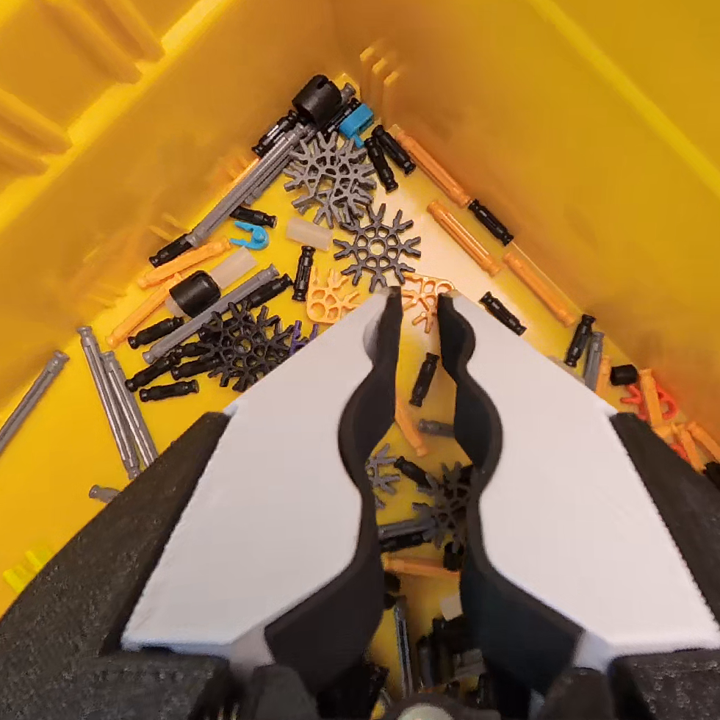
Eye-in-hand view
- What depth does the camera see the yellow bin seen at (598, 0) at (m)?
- roughly 0.073 m
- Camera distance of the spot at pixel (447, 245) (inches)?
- roughly 6.2 in
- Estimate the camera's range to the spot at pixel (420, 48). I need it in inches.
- roughly 4.6 in
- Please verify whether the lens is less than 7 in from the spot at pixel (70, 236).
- yes
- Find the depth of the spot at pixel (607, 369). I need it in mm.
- roughly 150 mm
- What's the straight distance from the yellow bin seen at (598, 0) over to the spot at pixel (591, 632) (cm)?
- roughly 7.7 cm
